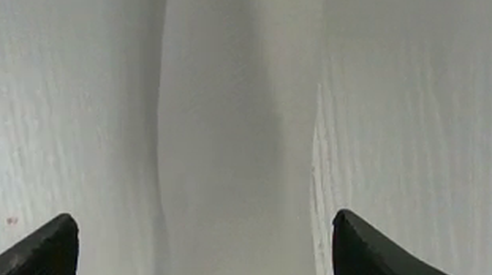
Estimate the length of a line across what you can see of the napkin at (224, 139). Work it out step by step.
Actual size ≈ 5.3 cm
Opposite edges: (158, 138), (313, 141)
Size in the image = sqrt((313 - 158)^2 + (141 - 138)^2) = 155 px
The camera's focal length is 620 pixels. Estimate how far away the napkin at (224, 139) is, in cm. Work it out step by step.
Distance from the camera = focal length * actual size / size in the image = 620 * 5.3 / 155 = 21.2 cm
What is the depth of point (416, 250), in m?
0.229
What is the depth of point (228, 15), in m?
0.198
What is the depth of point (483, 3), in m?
0.207
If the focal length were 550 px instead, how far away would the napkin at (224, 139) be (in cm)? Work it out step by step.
Distance from the camera = focal length * actual size / size in the image = 550 * 5.3 / 155 = 18.8 cm
